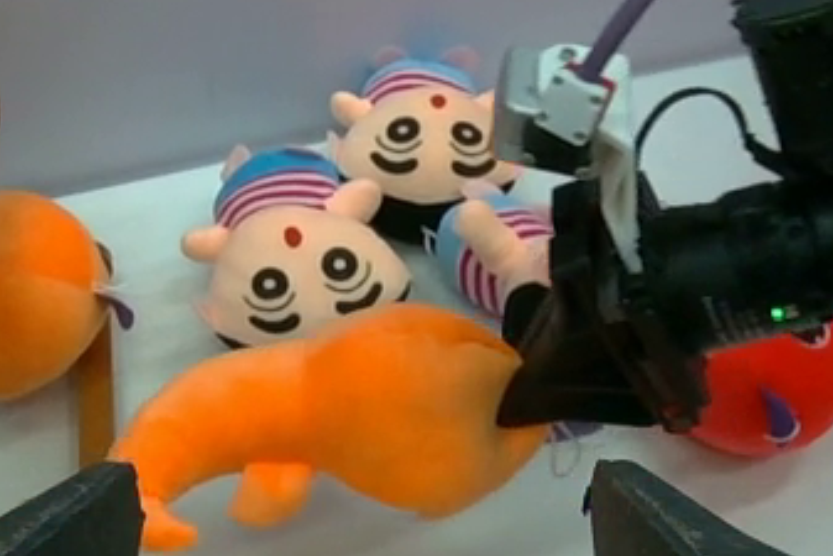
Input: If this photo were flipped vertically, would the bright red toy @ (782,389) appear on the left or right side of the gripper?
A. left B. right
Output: B
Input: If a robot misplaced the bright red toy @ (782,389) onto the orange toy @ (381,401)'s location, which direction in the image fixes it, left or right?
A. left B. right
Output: B
